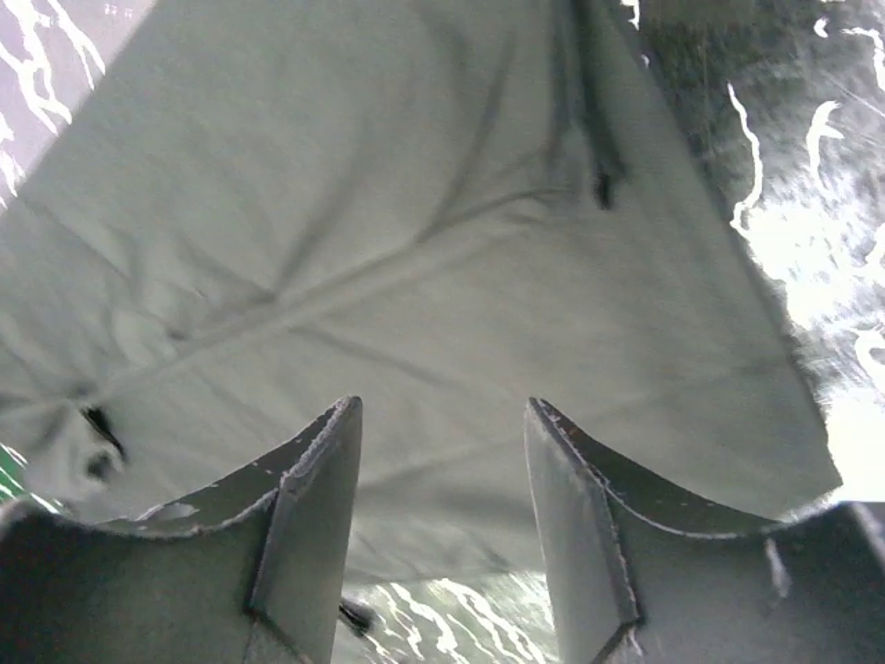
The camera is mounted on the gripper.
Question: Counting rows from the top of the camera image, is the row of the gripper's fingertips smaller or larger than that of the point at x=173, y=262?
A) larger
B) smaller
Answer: A)

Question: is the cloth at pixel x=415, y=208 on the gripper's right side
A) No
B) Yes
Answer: A)

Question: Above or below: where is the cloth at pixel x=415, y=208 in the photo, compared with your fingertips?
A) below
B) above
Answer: B)

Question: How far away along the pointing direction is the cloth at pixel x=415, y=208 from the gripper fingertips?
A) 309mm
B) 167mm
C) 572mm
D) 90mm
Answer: D)

